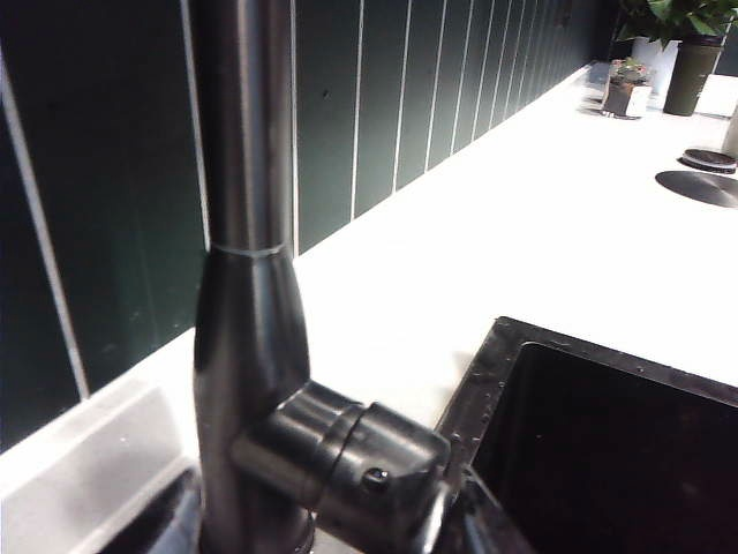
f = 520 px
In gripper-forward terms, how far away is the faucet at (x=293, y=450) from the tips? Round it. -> Approximately 5cm
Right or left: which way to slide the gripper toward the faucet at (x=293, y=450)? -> Left
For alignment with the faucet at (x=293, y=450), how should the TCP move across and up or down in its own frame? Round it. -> Left: 2cm / down: 5cm
